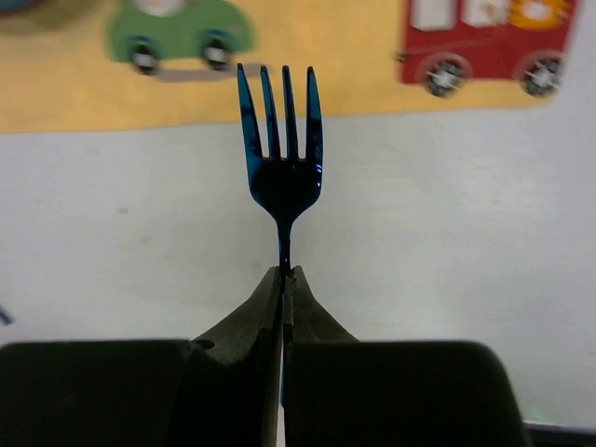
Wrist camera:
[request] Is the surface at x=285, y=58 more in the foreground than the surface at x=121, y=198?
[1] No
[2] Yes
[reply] 2
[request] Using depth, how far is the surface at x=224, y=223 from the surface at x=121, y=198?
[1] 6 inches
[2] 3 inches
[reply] 2
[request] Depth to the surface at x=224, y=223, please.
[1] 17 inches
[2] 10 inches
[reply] 2
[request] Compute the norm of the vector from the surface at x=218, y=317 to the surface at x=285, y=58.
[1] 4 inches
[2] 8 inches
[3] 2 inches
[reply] 2
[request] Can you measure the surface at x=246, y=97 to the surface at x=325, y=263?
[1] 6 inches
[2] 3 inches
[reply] 1
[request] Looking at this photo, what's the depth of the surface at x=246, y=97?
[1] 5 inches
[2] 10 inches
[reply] 1
